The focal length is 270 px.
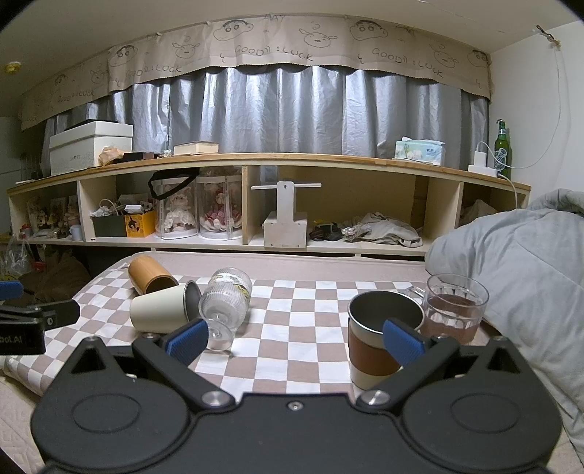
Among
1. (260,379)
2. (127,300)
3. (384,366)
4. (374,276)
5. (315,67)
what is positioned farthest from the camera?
(315,67)

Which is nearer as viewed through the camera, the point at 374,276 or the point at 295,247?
the point at 374,276

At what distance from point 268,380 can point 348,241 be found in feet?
2.14

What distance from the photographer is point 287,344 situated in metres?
0.37

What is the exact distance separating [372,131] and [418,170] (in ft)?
1.15

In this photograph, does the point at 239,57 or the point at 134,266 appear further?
the point at 239,57

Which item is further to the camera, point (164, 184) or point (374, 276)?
point (164, 184)

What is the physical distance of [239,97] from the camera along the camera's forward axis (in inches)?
37.84

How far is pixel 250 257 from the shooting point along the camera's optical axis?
2.518 ft

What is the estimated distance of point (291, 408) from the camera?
0.05 m

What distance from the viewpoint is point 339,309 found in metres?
0.45

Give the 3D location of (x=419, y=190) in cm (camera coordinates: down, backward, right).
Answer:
(-25.2, -100.6, 49.1)

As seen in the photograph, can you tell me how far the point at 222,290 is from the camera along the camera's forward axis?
1.233 ft

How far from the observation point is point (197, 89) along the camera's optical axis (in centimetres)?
95.5

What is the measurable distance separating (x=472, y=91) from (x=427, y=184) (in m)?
0.53

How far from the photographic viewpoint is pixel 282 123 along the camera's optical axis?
100.2 cm

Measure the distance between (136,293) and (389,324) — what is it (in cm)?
50.6

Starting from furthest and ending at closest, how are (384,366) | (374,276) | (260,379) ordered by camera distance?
(374,276), (260,379), (384,366)

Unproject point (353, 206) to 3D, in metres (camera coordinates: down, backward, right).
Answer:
(-0.177, -1.023, 0.213)

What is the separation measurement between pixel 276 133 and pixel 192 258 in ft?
1.99

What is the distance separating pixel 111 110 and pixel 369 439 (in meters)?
1.50

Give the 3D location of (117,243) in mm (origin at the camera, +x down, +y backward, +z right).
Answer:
(-32, -846, -663)

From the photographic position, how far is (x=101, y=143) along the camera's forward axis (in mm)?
755
